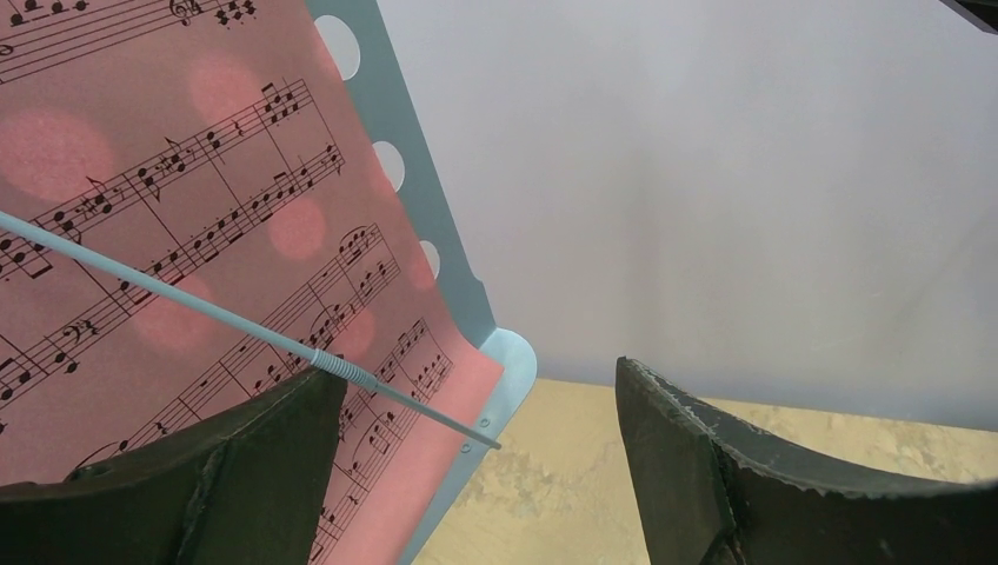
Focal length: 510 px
Prompt: Versus the light-blue music stand near <376, 87>, is the pink sheet-music page near <188, 159> further right or further left in the image?
1: right
2: left
Response: 2: left

Prompt: Would the gripper's fingertips be past the pink sheet-music page near <188, 159> after a 9 centimeters push forward?
1: No
2: Yes
Response: 2: Yes

